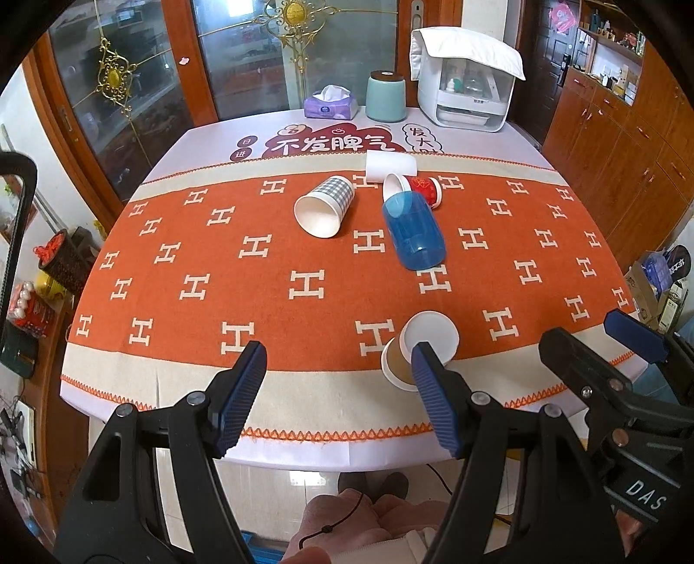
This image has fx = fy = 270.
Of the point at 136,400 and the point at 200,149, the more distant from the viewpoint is the point at 200,149.
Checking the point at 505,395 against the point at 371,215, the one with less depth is the point at 505,395.
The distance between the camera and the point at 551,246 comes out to 39.5 centimetres.
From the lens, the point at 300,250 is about 39.8 centimetres away.
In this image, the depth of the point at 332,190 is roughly 38.1 centimetres.
